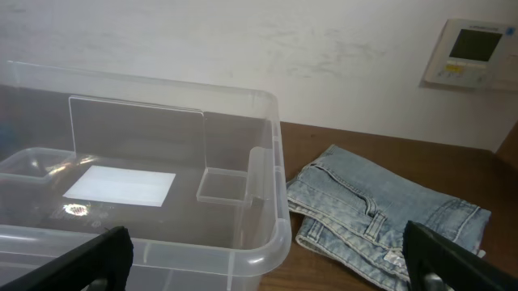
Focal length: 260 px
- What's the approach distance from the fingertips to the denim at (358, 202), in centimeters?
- Around 21.5 centimeters to go.
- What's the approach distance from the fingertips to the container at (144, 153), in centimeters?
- Around 29.1 centimeters to go.
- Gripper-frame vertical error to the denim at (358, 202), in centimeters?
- In the gripper's own frame, the vertical correction needed to align with the denim at (358, 202) is 14.4 centimeters down.
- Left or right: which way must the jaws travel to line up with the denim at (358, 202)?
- Hmm, right.
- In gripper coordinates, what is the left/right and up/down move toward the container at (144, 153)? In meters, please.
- The gripper should go 0.176 meters to the left and 0.111 meters down.
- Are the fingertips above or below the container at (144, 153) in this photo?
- The fingertips appear below the container at (144, 153) in the photo.
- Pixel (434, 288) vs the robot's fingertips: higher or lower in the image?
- Pixel (434, 288) is lower in the image.
